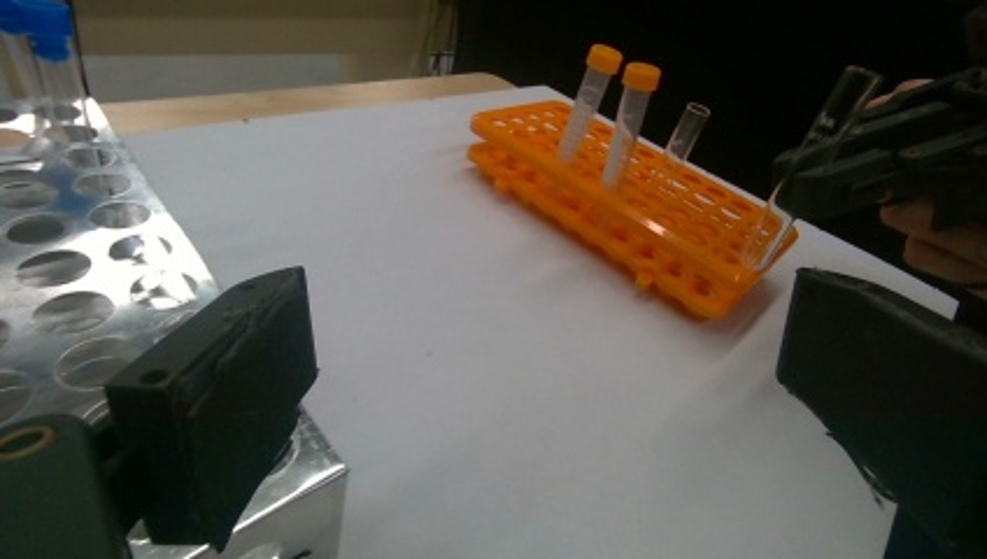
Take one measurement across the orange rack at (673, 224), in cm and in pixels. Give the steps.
Physical size ≈ 24.4 cm
Edges: (478, 113), (757, 280)
Apparent size = √((757 - 478)² + (280 - 113)²) = 325 px
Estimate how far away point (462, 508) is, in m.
0.21
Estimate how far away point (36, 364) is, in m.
0.13
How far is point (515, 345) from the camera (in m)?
0.28
